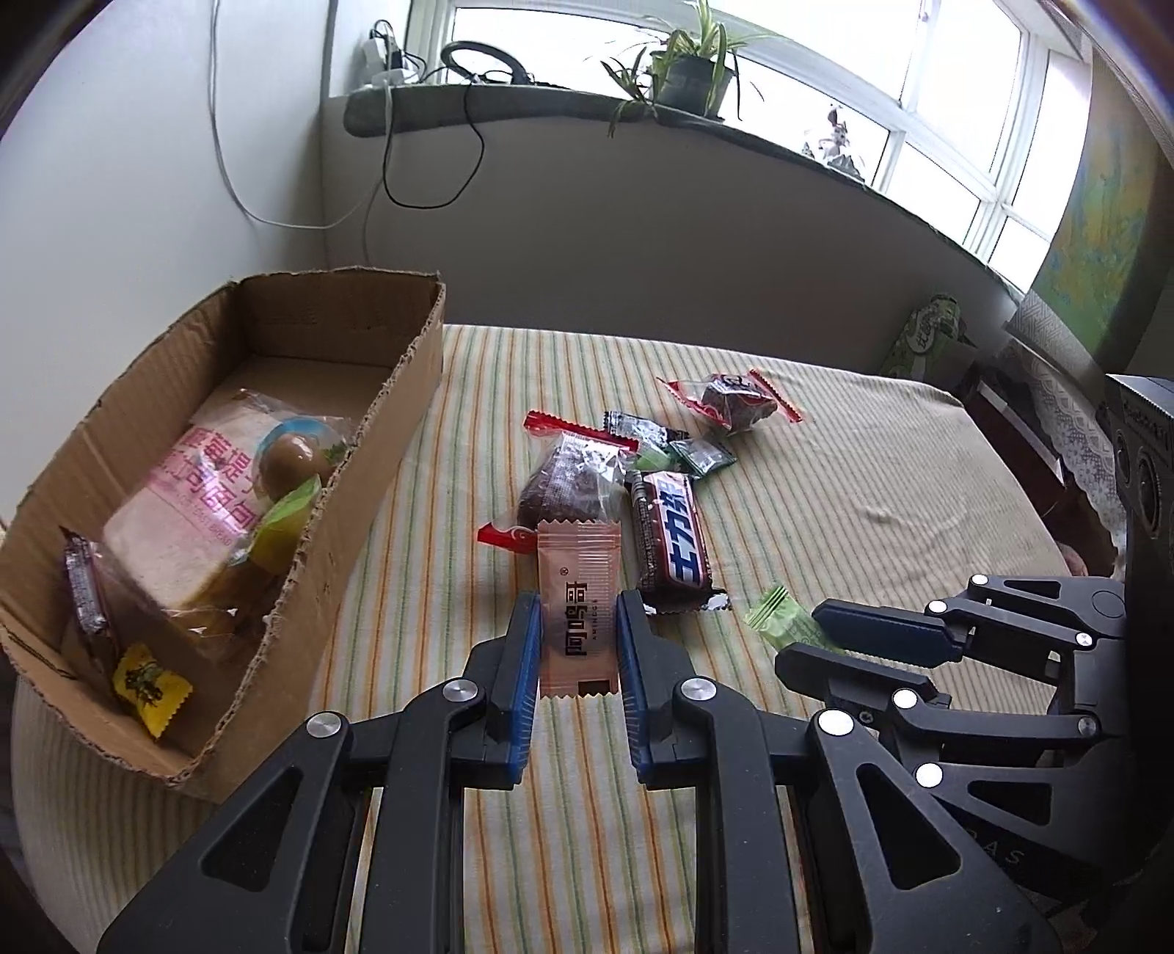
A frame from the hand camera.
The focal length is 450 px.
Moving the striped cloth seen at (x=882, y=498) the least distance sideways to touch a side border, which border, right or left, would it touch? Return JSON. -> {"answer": "right"}
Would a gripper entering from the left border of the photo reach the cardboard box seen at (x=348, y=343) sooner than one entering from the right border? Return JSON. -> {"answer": "yes"}
